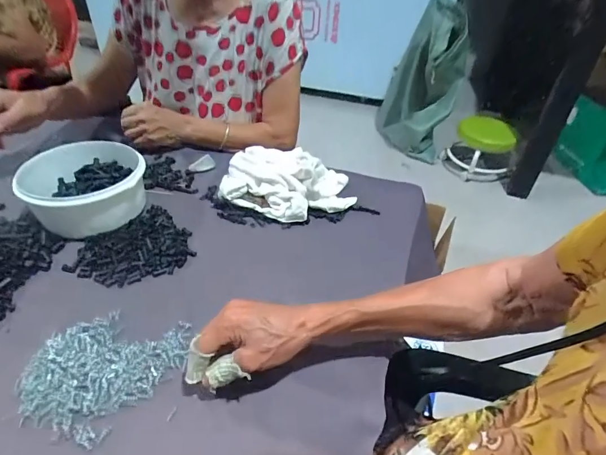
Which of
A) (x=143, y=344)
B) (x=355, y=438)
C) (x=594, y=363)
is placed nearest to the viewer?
(x=594, y=363)

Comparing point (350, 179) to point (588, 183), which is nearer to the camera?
point (350, 179)

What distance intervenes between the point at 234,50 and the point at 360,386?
58.0 centimetres

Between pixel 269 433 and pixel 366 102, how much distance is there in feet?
7.073

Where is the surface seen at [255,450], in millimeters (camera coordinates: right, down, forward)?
(-43, 202, 347)

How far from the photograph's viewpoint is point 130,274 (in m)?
0.484

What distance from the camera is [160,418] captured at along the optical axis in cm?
35.6

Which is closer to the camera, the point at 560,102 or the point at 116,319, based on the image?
the point at 116,319

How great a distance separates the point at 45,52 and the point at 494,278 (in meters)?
1.424

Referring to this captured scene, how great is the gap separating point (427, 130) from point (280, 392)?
64.13 inches

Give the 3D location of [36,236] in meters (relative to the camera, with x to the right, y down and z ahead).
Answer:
(-0.354, 0.012, 0.509)

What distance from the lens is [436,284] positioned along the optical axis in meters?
0.375

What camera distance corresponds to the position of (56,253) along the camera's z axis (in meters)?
0.504

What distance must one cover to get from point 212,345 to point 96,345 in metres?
0.150

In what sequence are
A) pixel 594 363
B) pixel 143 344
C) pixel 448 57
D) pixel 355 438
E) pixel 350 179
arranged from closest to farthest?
1. pixel 594 363
2. pixel 355 438
3. pixel 143 344
4. pixel 350 179
5. pixel 448 57

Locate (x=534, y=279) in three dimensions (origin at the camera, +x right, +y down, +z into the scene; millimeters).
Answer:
(204, 46, 338)

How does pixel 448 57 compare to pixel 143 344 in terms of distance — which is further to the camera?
pixel 448 57

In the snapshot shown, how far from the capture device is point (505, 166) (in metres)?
1.679

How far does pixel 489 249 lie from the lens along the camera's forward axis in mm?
1664

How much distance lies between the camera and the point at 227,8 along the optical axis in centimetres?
69.4

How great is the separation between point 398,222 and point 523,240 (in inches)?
49.59

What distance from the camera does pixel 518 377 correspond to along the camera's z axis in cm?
41.2

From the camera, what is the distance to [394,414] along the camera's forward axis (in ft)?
1.320
